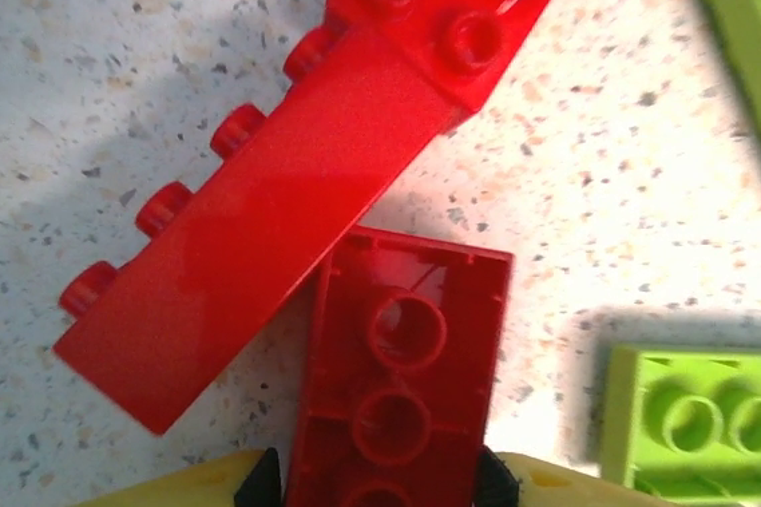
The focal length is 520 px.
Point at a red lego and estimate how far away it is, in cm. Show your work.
Pixel: (408, 307)
Endpoints: (299, 414), (482, 444)
Span in pixels = √((482 - 299)² + (444 - 414)²) = 185 px
Real span ≈ 3.2 cm
Depth = focal length · real span / span in pixels = 520 · 3.2 / 185 = 9.0 cm
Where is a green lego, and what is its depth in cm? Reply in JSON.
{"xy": [700, 422], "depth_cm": 11.1}
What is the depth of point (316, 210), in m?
0.082
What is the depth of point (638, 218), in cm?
11.6
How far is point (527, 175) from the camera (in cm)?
11.1
